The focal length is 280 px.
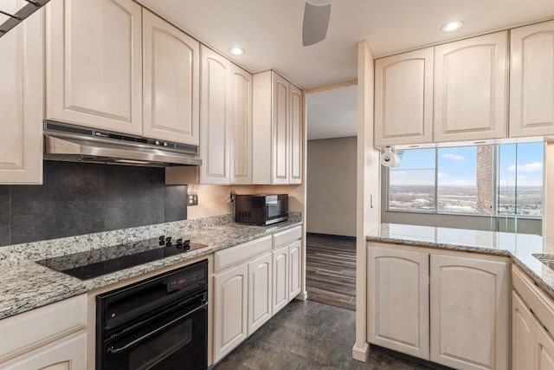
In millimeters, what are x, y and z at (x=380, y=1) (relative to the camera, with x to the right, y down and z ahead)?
(601, -1067, 1617)

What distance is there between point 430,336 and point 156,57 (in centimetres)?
263

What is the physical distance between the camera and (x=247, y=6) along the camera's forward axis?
1677 millimetres

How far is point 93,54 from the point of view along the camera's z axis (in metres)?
1.45

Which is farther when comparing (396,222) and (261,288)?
(396,222)

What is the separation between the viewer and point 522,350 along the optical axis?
58.7 inches

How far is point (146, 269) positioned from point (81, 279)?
0.92ft

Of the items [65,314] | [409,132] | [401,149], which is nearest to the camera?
[65,314]

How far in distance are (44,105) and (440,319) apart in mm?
2619

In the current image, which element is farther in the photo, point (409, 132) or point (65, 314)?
point (409, 132)

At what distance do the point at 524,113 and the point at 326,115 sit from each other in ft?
9.27

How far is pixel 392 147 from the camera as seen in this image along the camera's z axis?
2.39 metres

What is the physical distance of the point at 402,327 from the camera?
204cm

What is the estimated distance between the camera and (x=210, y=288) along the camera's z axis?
1.87 m

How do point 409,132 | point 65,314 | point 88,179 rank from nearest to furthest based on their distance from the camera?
point 65,314 < point 88,179 < point 409,132

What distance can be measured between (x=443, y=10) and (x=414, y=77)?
1.70 feet

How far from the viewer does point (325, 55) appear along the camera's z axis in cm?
231

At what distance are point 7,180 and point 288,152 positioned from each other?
2.15 meters

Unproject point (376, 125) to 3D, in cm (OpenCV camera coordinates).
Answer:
(82, -49, 229)

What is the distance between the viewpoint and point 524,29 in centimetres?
185

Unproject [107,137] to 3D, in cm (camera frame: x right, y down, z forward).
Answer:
(-94, -26, 154)

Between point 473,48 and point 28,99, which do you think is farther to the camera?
point 473,48

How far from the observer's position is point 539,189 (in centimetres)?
282
